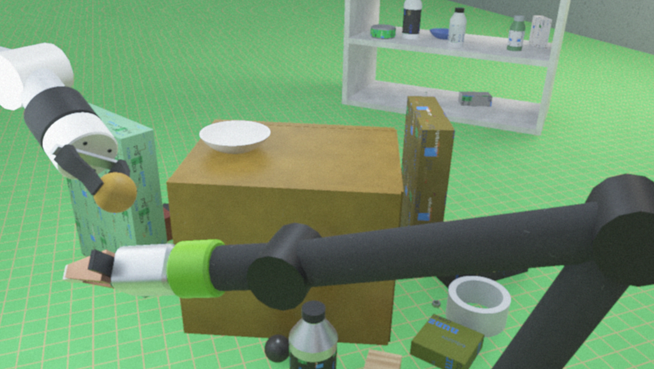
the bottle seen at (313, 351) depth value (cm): 69.7
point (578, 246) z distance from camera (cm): 37.8
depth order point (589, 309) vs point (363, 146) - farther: point (363, 146)
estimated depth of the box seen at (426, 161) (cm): 96.0
